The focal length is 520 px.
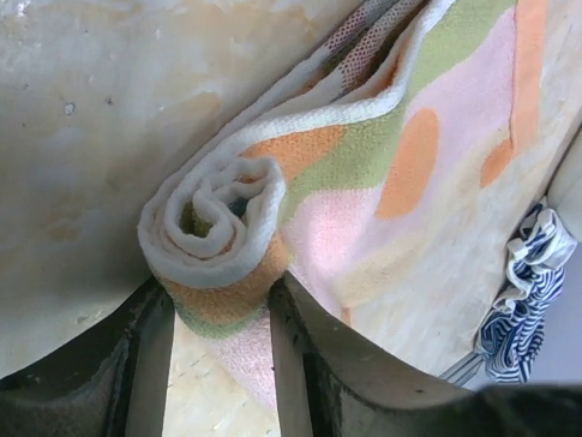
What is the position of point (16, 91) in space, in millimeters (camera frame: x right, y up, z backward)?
(-50, 23, -88)

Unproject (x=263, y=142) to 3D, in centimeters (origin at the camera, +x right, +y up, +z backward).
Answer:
(-0.8, 2.0, -13.6)

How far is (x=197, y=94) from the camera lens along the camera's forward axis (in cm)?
12.4

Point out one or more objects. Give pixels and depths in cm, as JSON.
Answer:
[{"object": "orange-peach towel", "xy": [421, 131], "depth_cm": 20.7}]

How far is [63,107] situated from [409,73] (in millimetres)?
105

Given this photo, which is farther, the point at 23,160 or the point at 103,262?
the point at 103,262

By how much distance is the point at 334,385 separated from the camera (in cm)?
7.3

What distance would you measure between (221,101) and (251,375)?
0.315ft

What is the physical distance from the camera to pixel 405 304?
1.184ft

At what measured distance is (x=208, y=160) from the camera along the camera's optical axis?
0.424 feet

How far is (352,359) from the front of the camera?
8.6 centimetres

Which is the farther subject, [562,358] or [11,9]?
[562,358]

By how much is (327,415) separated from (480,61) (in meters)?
0.181

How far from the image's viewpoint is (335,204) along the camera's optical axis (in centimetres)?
17.3

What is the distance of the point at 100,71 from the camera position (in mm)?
101

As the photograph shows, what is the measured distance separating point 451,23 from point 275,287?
107 millimetres

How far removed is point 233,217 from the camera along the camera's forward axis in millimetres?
122

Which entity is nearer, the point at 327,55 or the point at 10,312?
the point at 10,312
